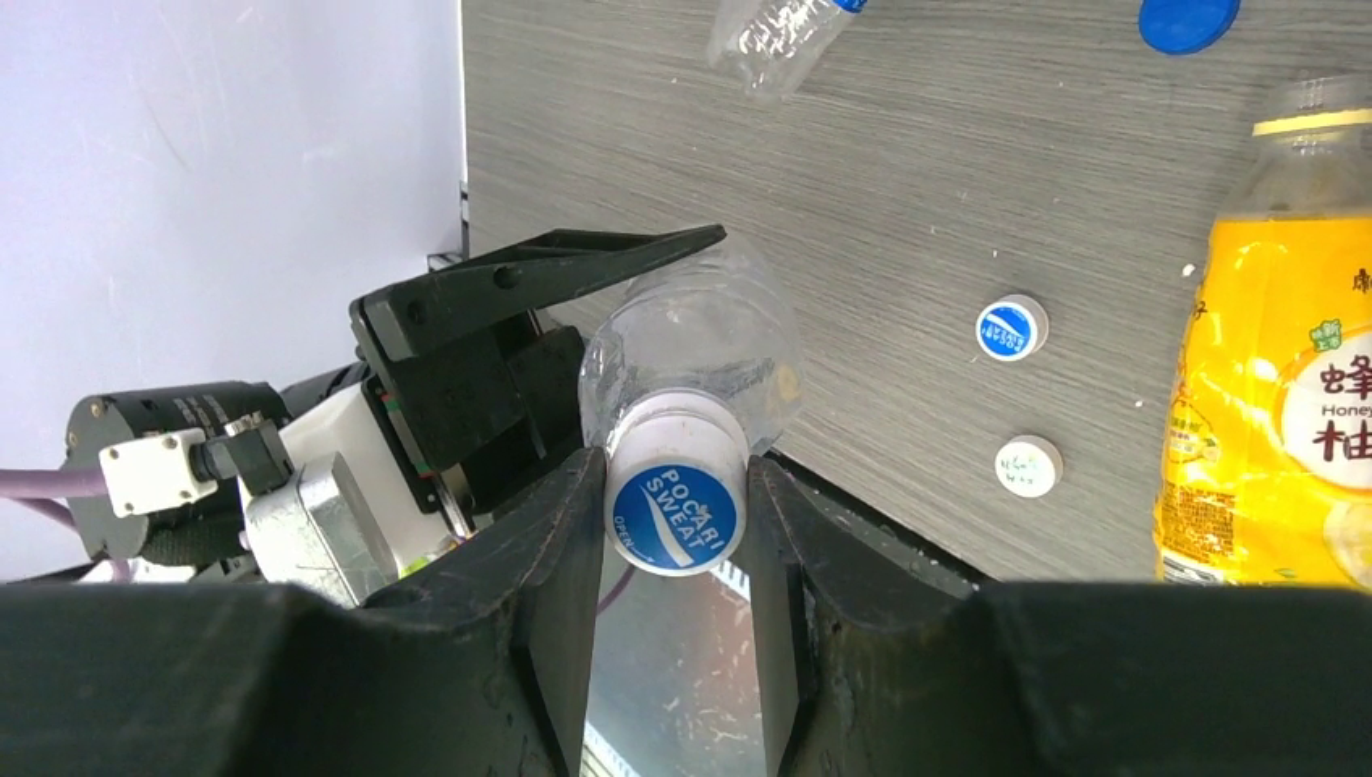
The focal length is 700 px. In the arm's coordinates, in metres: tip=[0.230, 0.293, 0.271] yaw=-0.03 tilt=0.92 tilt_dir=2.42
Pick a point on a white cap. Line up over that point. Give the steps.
White cap: pixel (678, 444)
Spot straight below the gripper: (1083, 295)
Gap right in the image: about 0.007 m, ignoring height (the point only appears left of the landing spot because of the viewpoint)
Gap up in the image: about 0.010 m, ignoring height (the point only appears below the landing spot because of the viewpoint)
Image right, in the arm's axes = (cos(yaw), sin(yaw)) = (cos(-0.03), sin(-0.03)) = (1.000, -0.030)
Image up, in the arm's axes = (-sin(yaw), cos(yaw)) = (0.030, 1.000)
Move = gap right * image right + gap up * image up = 0.007 * (1.000, -0.030) + 0.010 * (0.030, 1.000) = (0.007, 0.010) m
New position = tip + move = (0.230, 0.293) + (0.007, 0.010) = (0.237, 0.303) m
Distance to move = sqrt(0.007^2 + 0.010^2) = 0.012 m
Lined up before moving (within 0.02 m)? 0.012 < 0.02, so yes
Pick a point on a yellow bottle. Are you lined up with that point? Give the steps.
Yellow bottle: pixel (1264, 497)
Spot straight below the gripper: (1083, 295)
Gap right in the image: about 0.086 m
Gap up in the image: about -0.051 m
Image right, in the arm's axes = (cos(yaw), sin(yaw)) = (cos(-0.03), sin(-0.03)) = (1.000, -0.030)
Image up, in the arm's axes = (-sin(yaw), cos(yaw)) = (0.030, 1.000)
Move = gap right * image right + gap up * image up = 0.086 * (1.000, -0.030) + (-0.051) * (0.030, 1.000) = (0.084, -0.054) m
New position = tip + move = (0.230, 0.293) + (0.084, -0.054) = (0.314, 0.239) m
Distance to move = sqrt(0.084^2 + (-0.054)^2) = 0.100 m
Lined up (within 0.02 m)? 0.100 >= 0.02, so no
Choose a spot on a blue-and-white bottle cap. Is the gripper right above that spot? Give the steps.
Blue-and-white bottle cap: pixel (1012, 322)
Spot straight below the gripper: (1083, 295)
Gap right in the image: about -0.026 m
Gap up in the image: about -0.015 m
Image right, in the arm's axes = (cos(yaw), sin(yaw)) = (cos(-0.03), sin(-0.03)) = (1.000, -0.030)
Image up, in the arm's axes = (-sin(yaw), cos(yaw)) = (0.030, 1.000)
Move = gap right * image right + gap up * image up = -0.026 * (1.000, -0.030) + (-0.015) * (0.030, 1.000) = (-0.026, -0.014) m
New position = tip + move = (0.230, 0.293) + (-0.026, -0.014) = (0.204, 0.279) m
Distance to move = sqrt((-0.026)^2 + (-0.014)^2) = 0.030 m
Lined up (within 0.02 m)? 0.030 >= 0.02, so no
